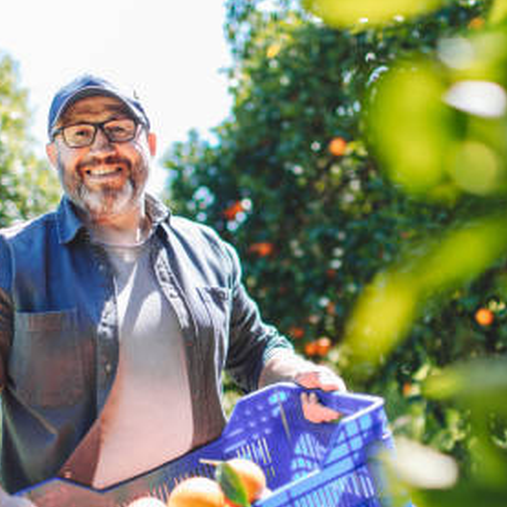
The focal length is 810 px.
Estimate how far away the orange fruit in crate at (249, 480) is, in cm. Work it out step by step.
Endpoints: (237, 458), (258, 500)
Physical span ~ 10.6 cm
Apparent span = sqrt((258 - 237)**2 + (500 - 458)**2) = 47 px
Depth = focal length * physical span / apparent span = 810 * 10.6 / 47 = 182.7 cm
